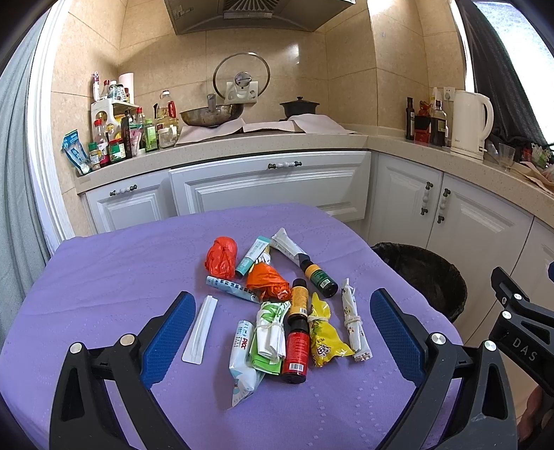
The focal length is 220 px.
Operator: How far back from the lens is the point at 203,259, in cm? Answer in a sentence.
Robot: Seen from the camera, the point at 203,259 lies at a depth of 36.2 centimetres.
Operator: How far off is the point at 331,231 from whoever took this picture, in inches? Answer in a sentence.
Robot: The point at 331,231 sits 16.7 inches from the camera.
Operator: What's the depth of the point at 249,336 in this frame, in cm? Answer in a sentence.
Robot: The distance between the lens and the point at 249,336 is 19.7 centimetres.
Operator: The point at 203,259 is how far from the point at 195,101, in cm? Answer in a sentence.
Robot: The 3D distance between the point at 195,101 and the point at 203,259 comes to 108.8 centimetres.
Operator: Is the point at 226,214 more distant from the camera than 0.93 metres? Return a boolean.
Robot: False
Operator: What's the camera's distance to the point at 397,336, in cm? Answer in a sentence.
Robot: Measured from the camera, the point at 397,336 is 7.5 centimetres away.
